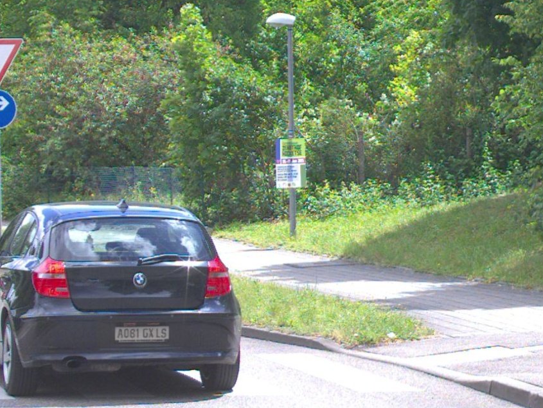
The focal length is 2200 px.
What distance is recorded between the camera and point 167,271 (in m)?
15.4

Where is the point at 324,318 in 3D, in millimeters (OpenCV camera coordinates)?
(530, 1139, 22171)

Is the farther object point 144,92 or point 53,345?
point 144,92

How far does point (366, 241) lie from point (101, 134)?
17.7 m

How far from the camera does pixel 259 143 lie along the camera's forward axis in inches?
1735

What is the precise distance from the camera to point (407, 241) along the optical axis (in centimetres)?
3417

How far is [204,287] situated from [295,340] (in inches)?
256

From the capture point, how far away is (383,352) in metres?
19.9

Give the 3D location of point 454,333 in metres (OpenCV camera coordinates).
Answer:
(1.74, 1.21, 20.81)

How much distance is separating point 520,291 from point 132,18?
35522mm

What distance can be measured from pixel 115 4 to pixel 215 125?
54.8 ft

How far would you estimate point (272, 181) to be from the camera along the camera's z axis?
4449 cm

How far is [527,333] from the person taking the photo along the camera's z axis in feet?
67.8

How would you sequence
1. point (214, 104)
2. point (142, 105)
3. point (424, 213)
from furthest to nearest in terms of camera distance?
point (142, 105)
point (214, 104)
point (424, 213)

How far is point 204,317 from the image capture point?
50.8 feet

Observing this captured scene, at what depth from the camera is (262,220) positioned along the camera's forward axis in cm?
4387

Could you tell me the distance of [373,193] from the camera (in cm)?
4307

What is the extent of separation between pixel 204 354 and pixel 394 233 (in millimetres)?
19945

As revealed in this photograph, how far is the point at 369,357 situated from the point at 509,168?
24.2m

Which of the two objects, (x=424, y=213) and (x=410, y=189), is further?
(x=410, y=189)

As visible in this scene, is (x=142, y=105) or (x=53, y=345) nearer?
(x=53, y=345)

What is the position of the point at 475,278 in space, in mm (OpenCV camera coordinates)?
(2689, 977, 29031)

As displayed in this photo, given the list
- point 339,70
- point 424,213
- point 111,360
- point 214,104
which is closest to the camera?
point 111,360
